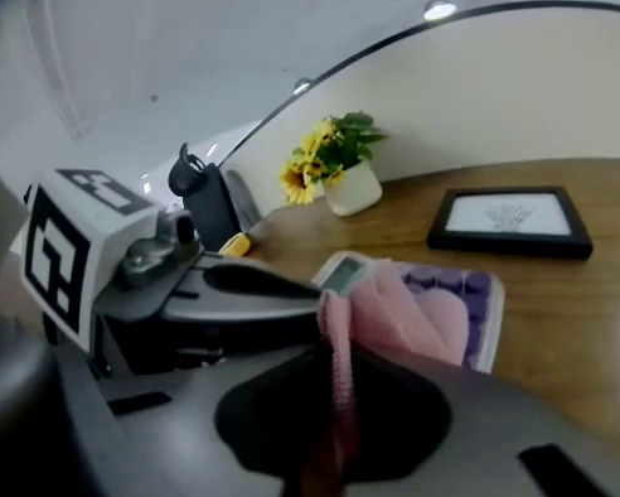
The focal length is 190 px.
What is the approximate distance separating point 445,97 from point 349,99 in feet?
0.63

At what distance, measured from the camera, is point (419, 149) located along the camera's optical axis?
310 mm

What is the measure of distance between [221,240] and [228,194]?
0.24 m

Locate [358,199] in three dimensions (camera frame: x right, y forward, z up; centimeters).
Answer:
(8.6, 32.7, 8.8)

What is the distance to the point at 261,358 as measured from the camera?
7.7 centimetres

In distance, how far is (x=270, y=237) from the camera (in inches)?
18.93

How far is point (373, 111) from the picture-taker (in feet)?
1.04

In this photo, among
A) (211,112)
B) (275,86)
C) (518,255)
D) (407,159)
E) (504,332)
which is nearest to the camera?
(504,332)

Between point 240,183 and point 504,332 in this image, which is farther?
point 240,183

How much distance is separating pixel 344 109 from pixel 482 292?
1.396 feet

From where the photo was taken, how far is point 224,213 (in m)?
0.75

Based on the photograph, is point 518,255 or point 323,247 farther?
point 323,247

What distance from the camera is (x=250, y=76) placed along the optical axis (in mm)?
3445

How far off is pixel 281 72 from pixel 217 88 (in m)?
1.68

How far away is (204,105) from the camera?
10.660ft

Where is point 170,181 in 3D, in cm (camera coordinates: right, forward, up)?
(-72.2, 86.1, 33.4)

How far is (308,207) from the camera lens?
52.6 cm

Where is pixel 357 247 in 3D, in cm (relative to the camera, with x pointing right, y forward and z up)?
(6.4, 25.1, 0.1)

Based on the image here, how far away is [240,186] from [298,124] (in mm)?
458

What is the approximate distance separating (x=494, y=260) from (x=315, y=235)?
28.0 centimetres

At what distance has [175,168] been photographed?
77.3 cm

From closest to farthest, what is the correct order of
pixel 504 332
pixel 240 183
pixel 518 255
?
pixel 504 332
pixel 518 255
pixel 240 183

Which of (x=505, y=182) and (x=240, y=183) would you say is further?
(x=240, y=183)
